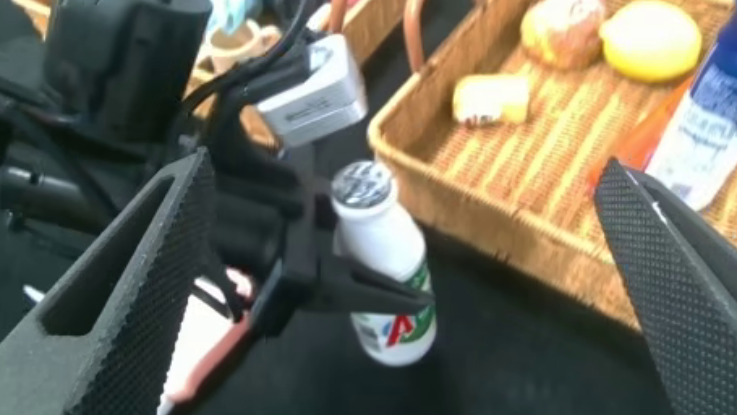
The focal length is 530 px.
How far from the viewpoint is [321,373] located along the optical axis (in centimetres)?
37.2

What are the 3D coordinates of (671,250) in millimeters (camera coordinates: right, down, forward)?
(57, 8, 98)

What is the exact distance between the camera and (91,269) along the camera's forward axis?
9.1 centimetres

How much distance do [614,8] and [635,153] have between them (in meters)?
0.180

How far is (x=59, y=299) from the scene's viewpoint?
0.278 feet

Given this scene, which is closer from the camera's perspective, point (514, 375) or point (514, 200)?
point (514, 375)

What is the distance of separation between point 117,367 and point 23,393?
1.3 centimetres

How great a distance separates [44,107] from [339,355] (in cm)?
24.8

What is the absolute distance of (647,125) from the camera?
420mm

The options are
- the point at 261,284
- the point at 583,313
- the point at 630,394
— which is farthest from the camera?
the point at 583,313

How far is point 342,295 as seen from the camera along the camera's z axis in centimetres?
26.5

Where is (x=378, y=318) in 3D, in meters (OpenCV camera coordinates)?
(0.006, 0.065, 0.309)

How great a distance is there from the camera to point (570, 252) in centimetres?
34.4

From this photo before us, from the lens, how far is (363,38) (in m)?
0.534

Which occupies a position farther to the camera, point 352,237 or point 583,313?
point 583,313

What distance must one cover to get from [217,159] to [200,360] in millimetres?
181

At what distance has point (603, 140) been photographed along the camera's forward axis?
1.487ft

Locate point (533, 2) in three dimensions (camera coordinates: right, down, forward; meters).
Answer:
(0.173, -0.215, 0.548)

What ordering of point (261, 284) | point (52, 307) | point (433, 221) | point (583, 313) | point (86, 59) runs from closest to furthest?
point (52, 307), point (86, 59), point (261, 284), point (583, 313), point (433, 221)

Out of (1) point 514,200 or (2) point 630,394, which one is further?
(1) point 514,200

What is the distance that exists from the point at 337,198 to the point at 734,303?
0.199m

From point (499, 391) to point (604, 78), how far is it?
12.29 inches

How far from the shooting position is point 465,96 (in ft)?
1.531
